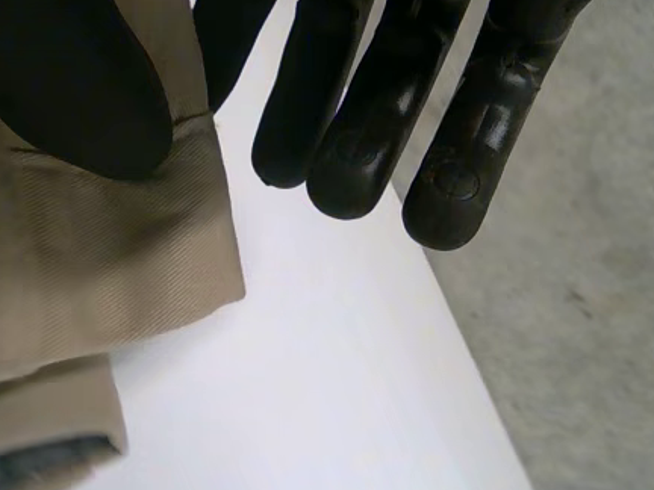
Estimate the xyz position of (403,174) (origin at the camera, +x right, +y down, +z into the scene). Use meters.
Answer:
(0.071, -0.067, 0.577)

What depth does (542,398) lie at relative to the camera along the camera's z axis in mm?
580

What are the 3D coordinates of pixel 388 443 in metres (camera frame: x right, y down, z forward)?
(0.041, 0.136, 0.419)

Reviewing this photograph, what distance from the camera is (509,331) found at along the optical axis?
0.577 metres

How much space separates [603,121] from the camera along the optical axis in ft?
1.690

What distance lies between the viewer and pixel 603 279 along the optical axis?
54.0 centimetres

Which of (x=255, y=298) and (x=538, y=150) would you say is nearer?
(x=255, y=298)

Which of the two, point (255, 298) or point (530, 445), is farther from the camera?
point (530, 445)

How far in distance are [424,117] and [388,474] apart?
1.038 feet

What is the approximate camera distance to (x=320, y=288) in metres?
0.418

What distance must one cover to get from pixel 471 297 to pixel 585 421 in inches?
5.83

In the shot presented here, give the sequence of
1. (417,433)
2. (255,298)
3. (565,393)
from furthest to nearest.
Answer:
(565,393) > (417,433) > (255,298)

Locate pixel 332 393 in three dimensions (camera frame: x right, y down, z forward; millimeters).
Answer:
(3, 95, 387)

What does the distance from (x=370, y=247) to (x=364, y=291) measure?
0.046m

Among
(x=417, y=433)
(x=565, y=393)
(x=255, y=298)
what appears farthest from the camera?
(x=565, y=393)

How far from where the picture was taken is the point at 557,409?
22.70 inches

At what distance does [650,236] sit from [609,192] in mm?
48

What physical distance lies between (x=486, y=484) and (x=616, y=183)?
0.275 metres

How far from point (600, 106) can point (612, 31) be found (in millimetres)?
60

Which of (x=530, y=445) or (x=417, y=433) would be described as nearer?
(x=417, y=433)

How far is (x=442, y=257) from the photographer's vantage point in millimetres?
585

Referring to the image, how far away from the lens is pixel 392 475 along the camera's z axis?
41.0 cm

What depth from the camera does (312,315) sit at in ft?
1.308
